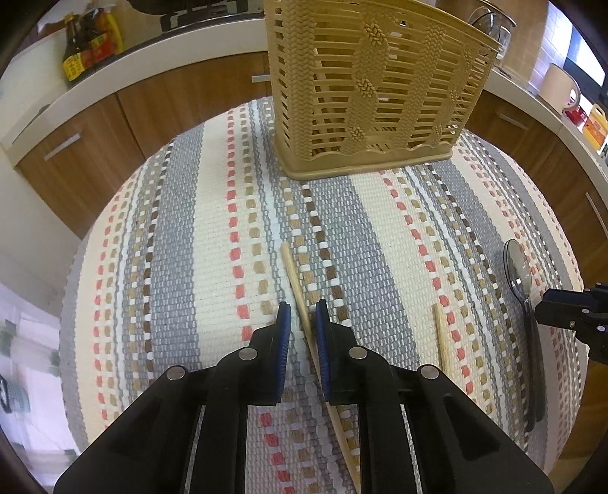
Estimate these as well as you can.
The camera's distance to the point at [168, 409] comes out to five centimetres.
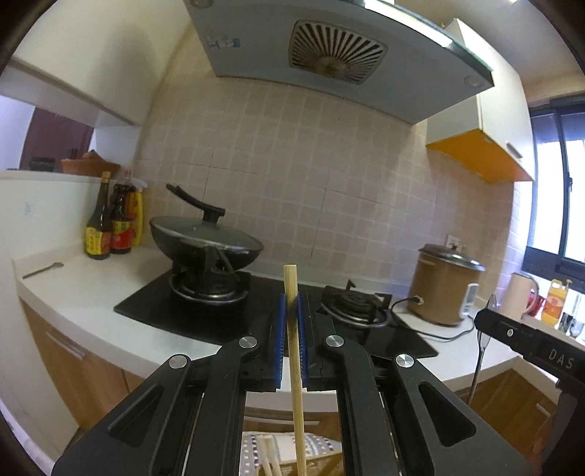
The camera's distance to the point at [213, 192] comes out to eighty-one centimetres.
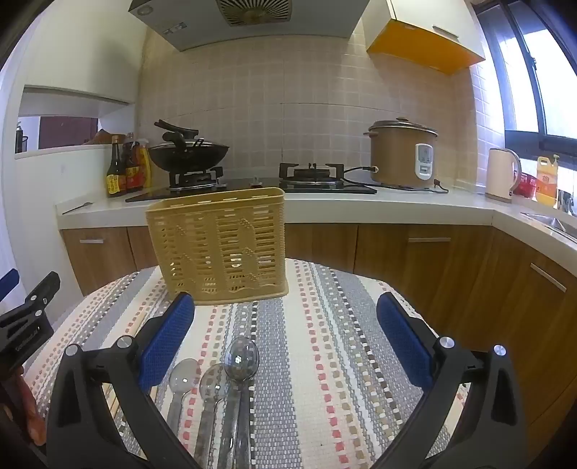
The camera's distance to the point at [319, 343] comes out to twenty-three centimetres.
